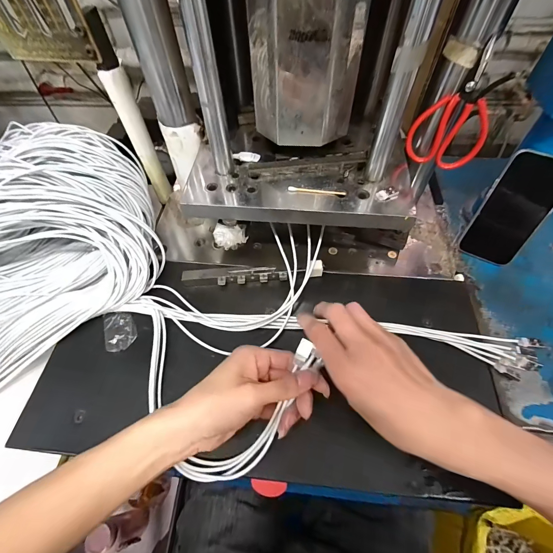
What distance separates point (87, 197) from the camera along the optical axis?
14.63 inches

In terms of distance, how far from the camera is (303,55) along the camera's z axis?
0.276 m

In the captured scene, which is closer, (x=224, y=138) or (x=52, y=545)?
(x=52, y=545)

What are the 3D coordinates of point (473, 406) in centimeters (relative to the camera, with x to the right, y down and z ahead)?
(15.4, 10.2, 23.4)

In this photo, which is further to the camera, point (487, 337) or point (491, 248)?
point (491, 248)

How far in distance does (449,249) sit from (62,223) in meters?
0.544

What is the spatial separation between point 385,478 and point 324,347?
17.3 cm

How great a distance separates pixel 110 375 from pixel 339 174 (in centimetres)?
38.3

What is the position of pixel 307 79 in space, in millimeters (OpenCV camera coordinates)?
(31, -194, 293)

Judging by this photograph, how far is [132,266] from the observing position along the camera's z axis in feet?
1.298

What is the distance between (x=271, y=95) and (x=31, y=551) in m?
0.457

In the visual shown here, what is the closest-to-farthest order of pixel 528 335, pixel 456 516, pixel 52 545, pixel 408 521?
pixel 52 545 → pixel 528 335 → pixel 408 521 → pixel 456 516

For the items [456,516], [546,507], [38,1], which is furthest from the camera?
[456,516]

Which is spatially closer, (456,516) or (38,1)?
(38,1)

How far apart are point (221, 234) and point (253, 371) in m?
0.181

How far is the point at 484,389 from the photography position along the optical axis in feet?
1.150

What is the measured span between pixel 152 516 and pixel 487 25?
3.943 ft

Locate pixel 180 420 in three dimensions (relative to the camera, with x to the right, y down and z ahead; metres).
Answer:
(-0.082, 0.122, 0.254)

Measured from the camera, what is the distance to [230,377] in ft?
0.891

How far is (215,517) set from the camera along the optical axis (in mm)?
418

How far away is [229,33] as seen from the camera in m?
0.377

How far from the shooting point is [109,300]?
0.395 metres

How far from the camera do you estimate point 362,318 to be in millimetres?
271
